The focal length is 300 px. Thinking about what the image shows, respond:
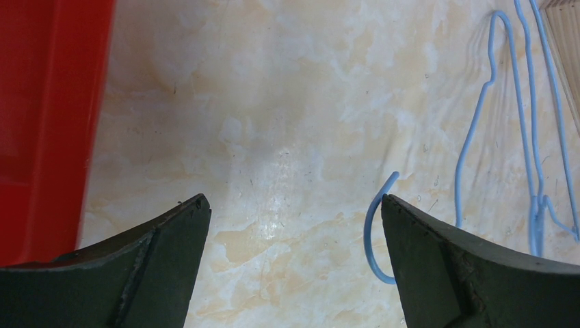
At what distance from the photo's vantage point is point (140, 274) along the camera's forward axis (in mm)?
83

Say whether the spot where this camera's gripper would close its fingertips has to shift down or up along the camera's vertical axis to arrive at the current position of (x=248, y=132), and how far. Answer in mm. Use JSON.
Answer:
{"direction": "up", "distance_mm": 40}

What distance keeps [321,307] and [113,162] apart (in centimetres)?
19.4

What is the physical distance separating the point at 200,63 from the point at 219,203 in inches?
3.47

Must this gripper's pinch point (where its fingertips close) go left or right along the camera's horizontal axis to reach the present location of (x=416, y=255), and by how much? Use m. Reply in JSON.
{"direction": "right", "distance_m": 0.045}

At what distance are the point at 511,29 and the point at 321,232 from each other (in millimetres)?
270

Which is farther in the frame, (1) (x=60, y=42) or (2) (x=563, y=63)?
(2) (x=563, y=63)

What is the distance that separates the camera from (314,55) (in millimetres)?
203

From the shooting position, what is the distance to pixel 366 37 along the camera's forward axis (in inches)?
8.57

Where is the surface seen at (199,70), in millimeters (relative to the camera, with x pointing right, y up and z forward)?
(-56, 55, 174)

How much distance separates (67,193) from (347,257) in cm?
20.4

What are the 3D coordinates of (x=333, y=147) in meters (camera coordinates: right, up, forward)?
(0.029, 0.012, 0.224)

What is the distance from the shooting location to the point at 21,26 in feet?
0.448

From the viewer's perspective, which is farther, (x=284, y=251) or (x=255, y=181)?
(x=284, y=251)

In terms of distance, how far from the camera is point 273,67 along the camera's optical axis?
193 mm

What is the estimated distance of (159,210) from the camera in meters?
0.179

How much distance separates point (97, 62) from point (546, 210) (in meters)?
0.492

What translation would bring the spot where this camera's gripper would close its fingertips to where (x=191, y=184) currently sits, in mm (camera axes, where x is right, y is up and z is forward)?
(-64, 6, 35)

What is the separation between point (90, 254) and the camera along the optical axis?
76 millimetres

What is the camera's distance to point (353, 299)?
0.864 feet

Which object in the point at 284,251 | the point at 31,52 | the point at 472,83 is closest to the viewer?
the point at 31,52

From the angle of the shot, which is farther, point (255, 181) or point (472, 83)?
point (472, 83)

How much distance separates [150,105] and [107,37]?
0.064 metres

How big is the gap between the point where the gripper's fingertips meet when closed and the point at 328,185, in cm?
8.3

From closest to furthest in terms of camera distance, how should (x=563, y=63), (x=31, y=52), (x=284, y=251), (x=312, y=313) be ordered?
(x=31, y=52)
(x=284, y=251)
(x=312, y=313)
(x=563, y=63)

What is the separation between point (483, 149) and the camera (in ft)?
0.986

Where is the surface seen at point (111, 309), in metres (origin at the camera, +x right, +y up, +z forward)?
(-0.044, -0.035, 0.070)
